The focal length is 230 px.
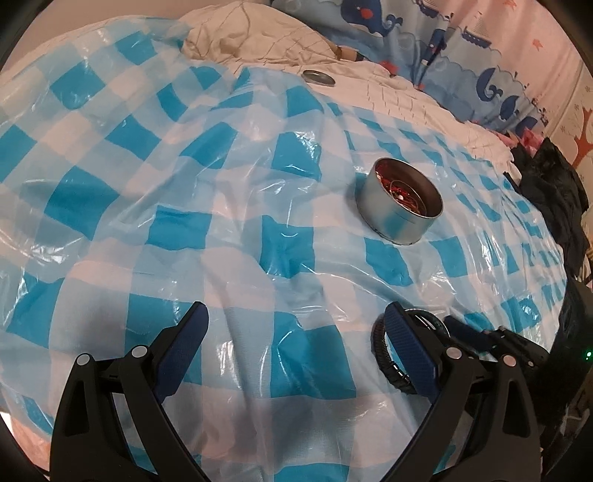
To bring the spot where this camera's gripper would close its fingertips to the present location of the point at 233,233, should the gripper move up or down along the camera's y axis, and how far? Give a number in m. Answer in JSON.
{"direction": "up", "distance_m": 0.042}

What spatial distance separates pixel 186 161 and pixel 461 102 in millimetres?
1123

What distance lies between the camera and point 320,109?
26.6 centimetres

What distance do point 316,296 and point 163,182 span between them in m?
0.166

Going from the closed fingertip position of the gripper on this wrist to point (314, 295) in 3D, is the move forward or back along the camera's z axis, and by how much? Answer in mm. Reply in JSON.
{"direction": "forward", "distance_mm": 38}

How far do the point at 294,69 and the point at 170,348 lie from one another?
742 millimetres

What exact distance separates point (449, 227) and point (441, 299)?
0.375ft

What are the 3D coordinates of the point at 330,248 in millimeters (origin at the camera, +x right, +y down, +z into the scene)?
(33, 6, 204)

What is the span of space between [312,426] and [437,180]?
368mm

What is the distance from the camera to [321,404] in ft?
0.357

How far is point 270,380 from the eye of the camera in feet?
0.369

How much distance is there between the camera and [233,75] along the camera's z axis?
0.354 m

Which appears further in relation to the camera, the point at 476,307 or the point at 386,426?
the point at 476,307

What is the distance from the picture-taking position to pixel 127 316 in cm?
11.6

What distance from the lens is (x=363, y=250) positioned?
21.7 cm

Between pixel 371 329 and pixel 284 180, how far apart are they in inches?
6.29

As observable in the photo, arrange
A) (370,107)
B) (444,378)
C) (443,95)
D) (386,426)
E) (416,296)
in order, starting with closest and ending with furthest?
(444,378)
(386,426)
(416,296)
(370,107)
(443,95)

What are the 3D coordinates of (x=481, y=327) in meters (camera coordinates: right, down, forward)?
(0.212, 0.096, 0.179)

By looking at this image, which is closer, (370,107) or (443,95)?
(370,107)

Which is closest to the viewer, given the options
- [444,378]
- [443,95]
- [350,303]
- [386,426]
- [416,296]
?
[444,378]

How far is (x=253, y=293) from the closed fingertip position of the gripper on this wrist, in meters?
0.029

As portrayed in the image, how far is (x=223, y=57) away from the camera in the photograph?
48.4 cm

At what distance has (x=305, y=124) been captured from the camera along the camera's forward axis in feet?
0.821

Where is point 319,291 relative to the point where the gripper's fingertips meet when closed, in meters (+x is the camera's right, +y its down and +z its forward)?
(0.019, 0.003, 0.042)

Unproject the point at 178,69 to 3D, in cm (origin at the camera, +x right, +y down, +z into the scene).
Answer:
(-18.2, -26.9, 24.7)

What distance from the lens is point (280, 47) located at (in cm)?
57.5

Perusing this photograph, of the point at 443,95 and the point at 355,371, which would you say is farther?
the point at 443,95
